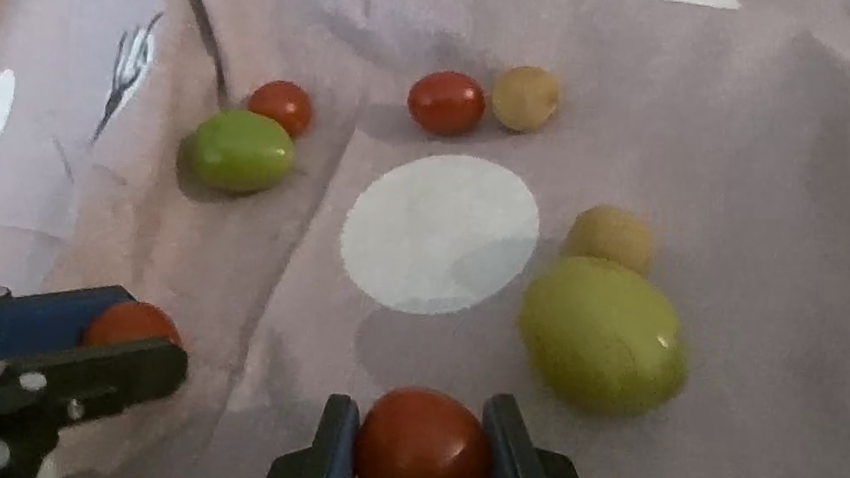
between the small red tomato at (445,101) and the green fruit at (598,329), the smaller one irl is the small red tomato.
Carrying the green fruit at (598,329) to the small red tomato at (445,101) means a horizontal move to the left in the frame.
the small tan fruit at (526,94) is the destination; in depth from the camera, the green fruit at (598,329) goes farther
